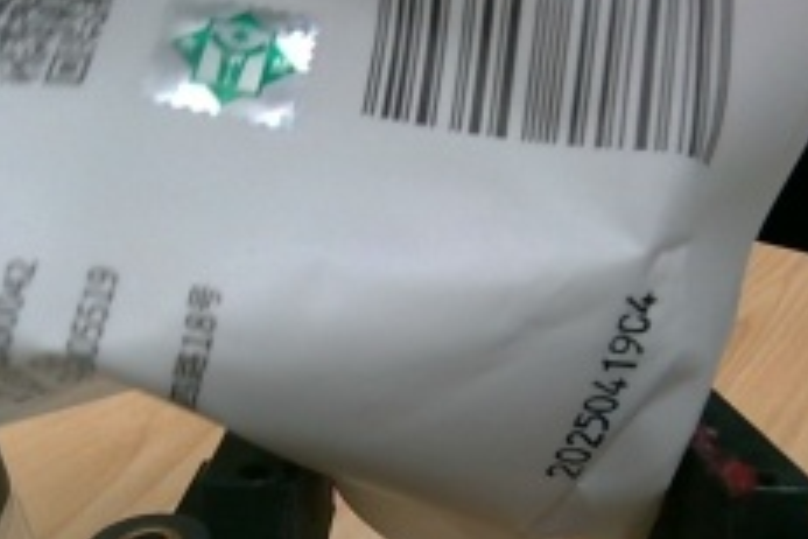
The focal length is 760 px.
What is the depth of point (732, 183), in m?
0.060
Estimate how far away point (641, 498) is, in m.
0.075
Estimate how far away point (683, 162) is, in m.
0.059
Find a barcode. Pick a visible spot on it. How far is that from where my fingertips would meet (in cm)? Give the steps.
Where the fingertips would meet: at (464, 429), depth: about 11.4 cm
Barcode: at (536, 50), depth: about 5.9 cm
Ahead = object depth - fingertip depth = 5.9 - 11.4 = -5.5 cm
Right of the fingertips: about 0.1 cm
Down from the fingertips: about -3.3 cm
Straight-line distance = sqrt(ahead^2 + right^2 + down^2) = sqrt((-5.5)^2 + 0.1^2 + (-3.3)^2) = 6.4 cm
